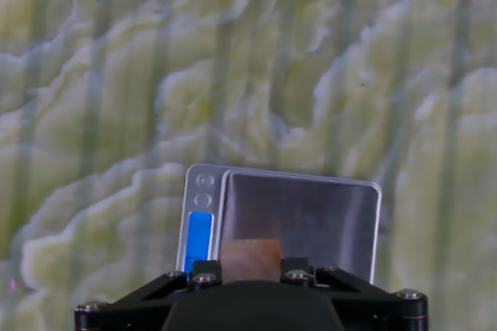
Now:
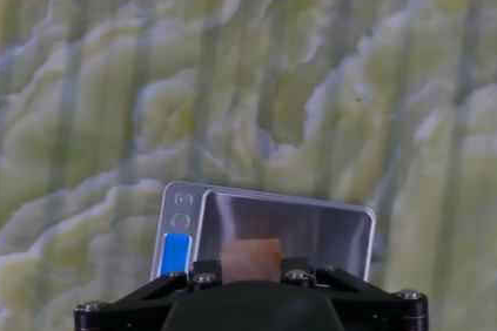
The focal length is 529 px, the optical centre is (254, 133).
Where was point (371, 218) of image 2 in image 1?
[378, 192]
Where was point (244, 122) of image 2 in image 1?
[258, 108]
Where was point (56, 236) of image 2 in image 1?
[87, 219]
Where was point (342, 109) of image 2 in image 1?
[347, 94]
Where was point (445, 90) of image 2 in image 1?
[441, 74]
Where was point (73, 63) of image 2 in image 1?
[98, 58]
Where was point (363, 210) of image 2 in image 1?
[370, 185]
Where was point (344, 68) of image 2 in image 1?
[348, 56]
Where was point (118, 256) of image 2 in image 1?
[145, 235]
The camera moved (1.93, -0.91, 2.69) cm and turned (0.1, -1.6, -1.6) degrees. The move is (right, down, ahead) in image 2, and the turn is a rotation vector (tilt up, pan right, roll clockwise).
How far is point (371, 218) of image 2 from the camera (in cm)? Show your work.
Match in image 1: (378, 192)
Lens distortion: small
Corrected for the turn = (378, 192) rotated by (-0.1, 1.6, 1.6) degrees = (392, 197)
Shift in x = 392 - 371 = 21 px
Pixels from centre = 392 - 254 = 138 px
Depth = (focal length × move right - pixels from centre × move ahead) / shift = (529 × 1.93 - 138 × 2.69) / 21 = (1020.97 - 371.22) / 21 = 649.75 / 21 = 30.9 cm
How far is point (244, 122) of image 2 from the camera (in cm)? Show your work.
Match in image 1: (258, 108)
Lens distortion: small
Corrected for the turn = (258, 108) rotated by (-0.1, 1.6, 1.6) degrees = (273, 109)
Shift in x = 273 - 244 = 29 px
Pixels from centre = 273 - 254 = 19 px
Depth = (focal length × move right - pixels from centre × move ahead) / shift = (529 × 1.93 - 19 × 2.69) / 29 = (1020.97 - 51.11) / 29 = 969.86 / 29 = 33.4 cm
